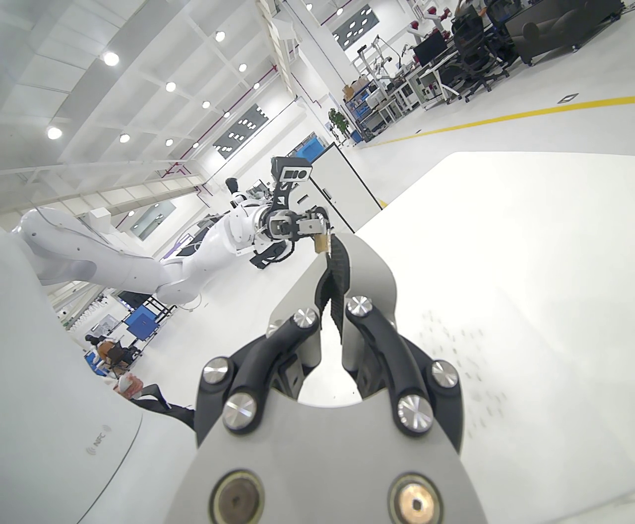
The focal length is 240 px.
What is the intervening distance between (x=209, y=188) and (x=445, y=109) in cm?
569.1

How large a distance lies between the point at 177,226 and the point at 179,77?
339.9cm

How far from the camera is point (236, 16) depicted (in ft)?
13.389

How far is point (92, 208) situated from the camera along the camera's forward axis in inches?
184.44

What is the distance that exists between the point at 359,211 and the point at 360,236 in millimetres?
1928

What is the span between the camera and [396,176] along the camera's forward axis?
10.441ft

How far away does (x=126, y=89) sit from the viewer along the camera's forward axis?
3700 millimetres

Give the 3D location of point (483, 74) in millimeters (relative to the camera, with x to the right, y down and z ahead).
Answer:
(2524, -2733, 3470)

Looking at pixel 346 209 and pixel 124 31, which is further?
pixel 124 31

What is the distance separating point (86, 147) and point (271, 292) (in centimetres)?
454.1

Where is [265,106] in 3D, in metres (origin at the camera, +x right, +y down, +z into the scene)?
(-1.501, -3.936, 6.348)

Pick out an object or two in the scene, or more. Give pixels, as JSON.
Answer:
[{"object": "lock", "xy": [322, 242]}]

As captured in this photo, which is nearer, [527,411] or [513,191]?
[527,411]

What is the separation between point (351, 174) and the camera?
2.434m

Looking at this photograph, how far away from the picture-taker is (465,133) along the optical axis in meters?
2.717

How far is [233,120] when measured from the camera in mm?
6271

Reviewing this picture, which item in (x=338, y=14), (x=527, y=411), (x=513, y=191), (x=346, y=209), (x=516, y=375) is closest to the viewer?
(x=527, y=411)

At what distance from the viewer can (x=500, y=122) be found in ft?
7.418
